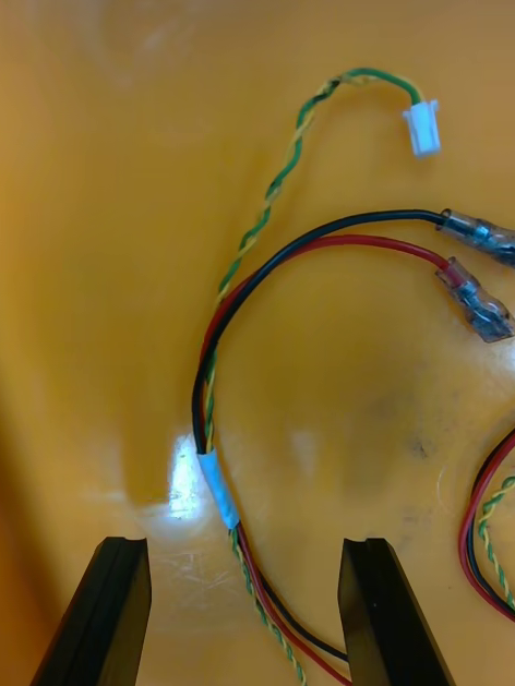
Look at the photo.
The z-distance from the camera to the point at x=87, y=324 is 9 centimeters.
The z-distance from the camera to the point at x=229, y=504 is 11 centimeters.
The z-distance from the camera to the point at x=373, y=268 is 9 centimeters.
